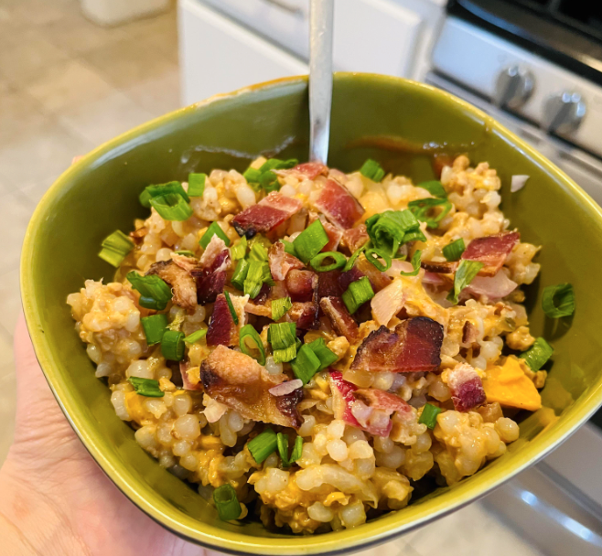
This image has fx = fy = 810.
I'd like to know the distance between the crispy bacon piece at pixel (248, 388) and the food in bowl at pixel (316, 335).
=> 2.6 centimeters
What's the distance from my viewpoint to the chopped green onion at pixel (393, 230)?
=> 22.9 centimeters
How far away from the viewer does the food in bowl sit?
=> 22.3 centimeters
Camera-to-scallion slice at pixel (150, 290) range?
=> 22.7 centimeters
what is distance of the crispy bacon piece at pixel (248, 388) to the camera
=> 21.0 centimeters
